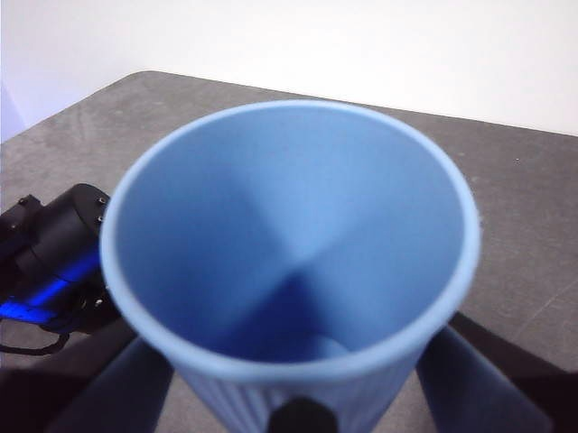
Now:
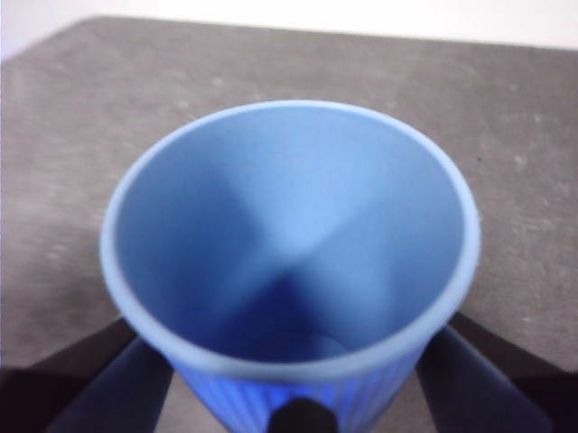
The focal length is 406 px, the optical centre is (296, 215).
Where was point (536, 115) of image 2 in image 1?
[474, 177]
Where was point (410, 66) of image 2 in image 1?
hidden
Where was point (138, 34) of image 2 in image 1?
[180, 90]
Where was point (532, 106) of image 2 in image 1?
[472, 170]
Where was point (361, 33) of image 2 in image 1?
[354, 102]
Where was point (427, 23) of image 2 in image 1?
[404, 100]
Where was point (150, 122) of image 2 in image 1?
hidden
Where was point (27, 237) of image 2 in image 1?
hidden
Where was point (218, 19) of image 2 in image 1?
[244, 83]
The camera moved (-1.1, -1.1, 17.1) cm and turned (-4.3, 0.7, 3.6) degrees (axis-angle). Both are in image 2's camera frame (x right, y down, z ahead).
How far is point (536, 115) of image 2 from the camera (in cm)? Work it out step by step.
Same point in image 1: (474, 177)
Lens distortion: small
With the camera's turn undone = (474, 177) rotated by (4.3, -0.7, -3.6) degrees = (466, 135)
Parallax in x = 466 - 536 = -70 px
Pixels from centre = 466 - 296 = 170 px
Depth = (focal length × move right - pixels from centre × move ahead) / parallax = (406 × (-1.1) - 170 × 17.1) / (-70) = (-446.6 - 2907) / (-70) = -3353.6 / (-70) = 47.9 cm
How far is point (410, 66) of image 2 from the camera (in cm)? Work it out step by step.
Same point in image 1: hidden, so can't triangulate
Depth ≈ 58.7 cm
